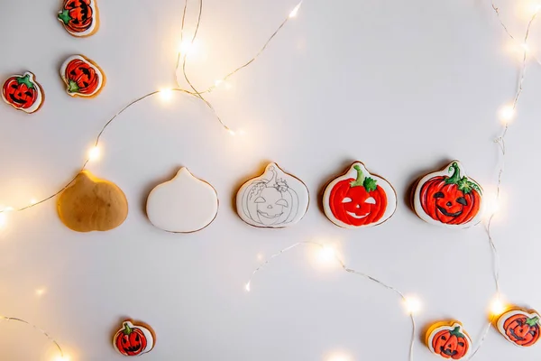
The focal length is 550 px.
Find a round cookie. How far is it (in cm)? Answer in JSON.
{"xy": [182, 204], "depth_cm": 56.6}
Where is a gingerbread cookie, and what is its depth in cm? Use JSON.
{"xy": [272, 199], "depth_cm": 55.7}
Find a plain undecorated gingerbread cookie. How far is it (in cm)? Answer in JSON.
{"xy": [92, 204], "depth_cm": 56.9}
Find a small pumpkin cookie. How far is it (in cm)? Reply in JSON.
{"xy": [359, 199], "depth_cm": 55.1}
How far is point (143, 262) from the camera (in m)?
0.591
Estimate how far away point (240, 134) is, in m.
0.566
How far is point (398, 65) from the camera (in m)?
0.552
